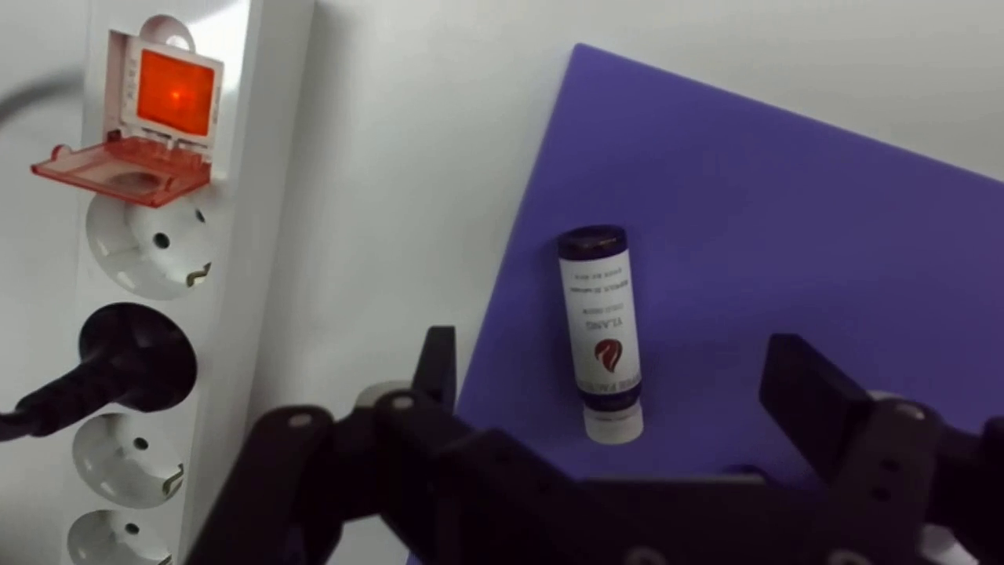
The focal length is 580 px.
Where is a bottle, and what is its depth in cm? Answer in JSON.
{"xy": [603, 322], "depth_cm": 19.6}
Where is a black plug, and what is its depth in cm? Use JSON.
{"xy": [137, 356], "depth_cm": 18.2}
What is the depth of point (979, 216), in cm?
20.2
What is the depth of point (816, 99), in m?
0.194
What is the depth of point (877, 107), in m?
0.194
